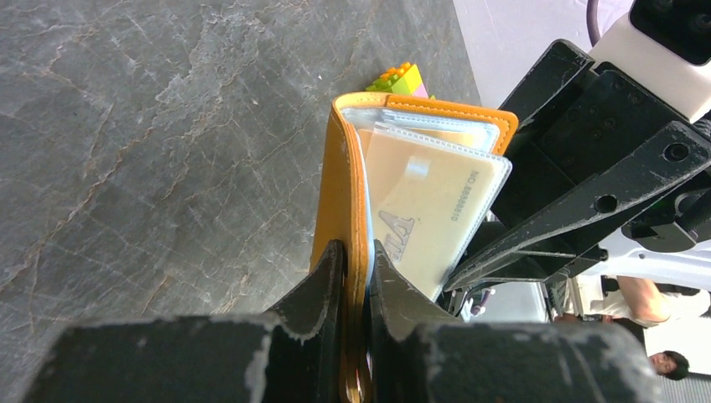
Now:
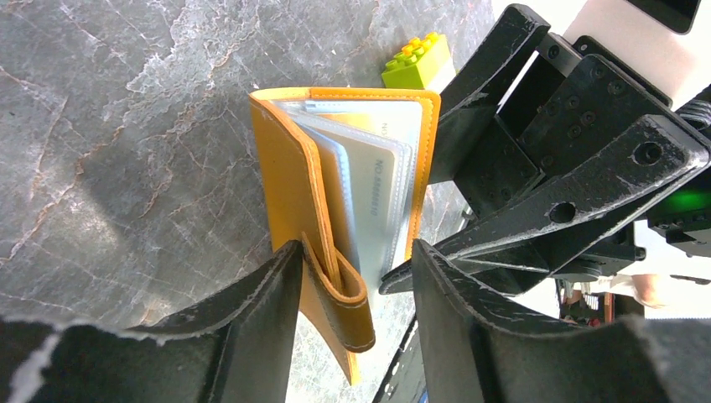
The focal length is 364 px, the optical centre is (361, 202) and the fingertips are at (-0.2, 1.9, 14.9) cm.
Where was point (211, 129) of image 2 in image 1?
[219, 134]
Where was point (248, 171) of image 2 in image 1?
[248, 170]
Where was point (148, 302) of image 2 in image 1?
[167, 269]
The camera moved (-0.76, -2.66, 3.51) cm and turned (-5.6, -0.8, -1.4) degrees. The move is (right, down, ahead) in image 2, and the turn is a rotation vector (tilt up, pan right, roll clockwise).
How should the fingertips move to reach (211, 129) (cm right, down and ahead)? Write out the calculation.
In image 1: (219, 134)
Lens distortion: small
Corrected for the turn = (219, 134) rotated by (5.6, 0.8, 1.4) degrees = (224, 93)
Parallax in y = 93 − 129 = -36 px
Pixels from centre = 93 − 202 = -109 px
Depth = (focal length × move down − pixels from centre × move ahead) ÷ parallax = (364 × (-2.66) − (-109) × 3.51) ÷ (-36) = (-968.24 − (-382.59)) ÷ (-36) = -585.65 ÷ (-36) = 16.3 cm
Right of the camera = (x − centre x) × depth ÷ focal length = (211 − 361) × 16.3 ÷ 364 = -6.7 cm
Down from the camera = (y − centre y) × depth ÷ focal length = (129 − 202) × 16.3 ÷ 364 = -3.3 cm
Offset = (right, down, depth) − fingertips = (-6.7, -3.3, 16.3) − (-0.2, 1.9, 14.9) = (-6.5, -5.2, 1.4) cm
Between the fingers? no
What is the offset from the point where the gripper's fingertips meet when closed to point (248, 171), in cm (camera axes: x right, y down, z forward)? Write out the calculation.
In image 1: (248, 170)
Lens distortion: small
Corrected for the turn = (248, 170) rotated by (5.6, 0.8, 1.4) degrees = (253, 131)
Parallax in y = 131 − 171 = -40 px
Pixels from centre = 131 − 202 = -71 px
Depth = (focal length × move down − pixels from centre × move ahead) ÷ parallax = (364 × (-2.66) − (-71) × 3.51) ÷ (-40) = (-968.24 − (-249.21)) ÷ (-40) = -719.03 ÷ (-40) = 18.0 cm
Right of the camera = (x − centre x) × depth ÷ focal length = (248 − 361) × 18.0 ÷ 364 = -5.6 cm
Down from the camera = (y − centre y) × depth ÷ focal length = (171 − 202) × 18.0 ÷ 364 = -1.5 cm
Offset = (right, down, depth) − fingertips = (-5.6, -1.5, 18.0) − (-0.2, 1.9, 14.9) = (-5.4, -3.4, 3.1) cm
Between the fingers? no
